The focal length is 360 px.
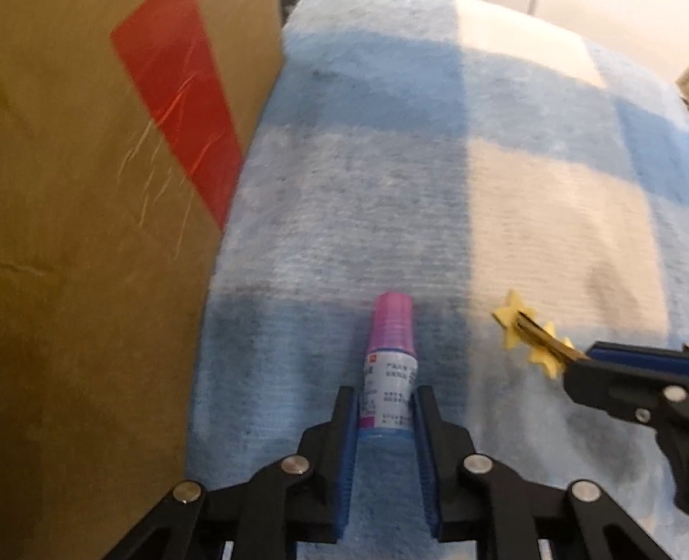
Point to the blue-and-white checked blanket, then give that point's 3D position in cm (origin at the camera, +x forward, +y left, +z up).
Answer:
(493, 181), at (16.7, -7.5, 5.2)

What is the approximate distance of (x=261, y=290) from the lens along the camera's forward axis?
14.9 cm

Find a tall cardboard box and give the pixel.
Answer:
(58, 210)

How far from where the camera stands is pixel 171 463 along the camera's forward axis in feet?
0.35

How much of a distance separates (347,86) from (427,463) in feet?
0.64

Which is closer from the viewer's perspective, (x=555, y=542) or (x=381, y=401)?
(x=555, y=542)

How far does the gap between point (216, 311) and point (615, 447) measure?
19.8 cm

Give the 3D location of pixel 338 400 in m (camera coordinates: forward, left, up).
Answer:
(0.108, 0.002, -0.038)

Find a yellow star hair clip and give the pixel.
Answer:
(527, 336)

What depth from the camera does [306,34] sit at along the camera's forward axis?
211 millimetres

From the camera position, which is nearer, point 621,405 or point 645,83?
point 621,405

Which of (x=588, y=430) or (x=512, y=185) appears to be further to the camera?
(x=512, y=185)

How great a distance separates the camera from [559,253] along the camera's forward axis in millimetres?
154

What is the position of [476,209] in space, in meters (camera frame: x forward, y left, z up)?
(0.162, -0.063, 0.035)

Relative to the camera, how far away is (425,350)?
0.14 m

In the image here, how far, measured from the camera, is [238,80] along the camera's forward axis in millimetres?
137

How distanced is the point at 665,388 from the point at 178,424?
0.17 metres

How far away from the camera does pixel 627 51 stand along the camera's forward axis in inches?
9.26

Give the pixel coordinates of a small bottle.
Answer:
[389,361]

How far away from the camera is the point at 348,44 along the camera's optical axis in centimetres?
20.5

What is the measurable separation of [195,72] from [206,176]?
0.04 m
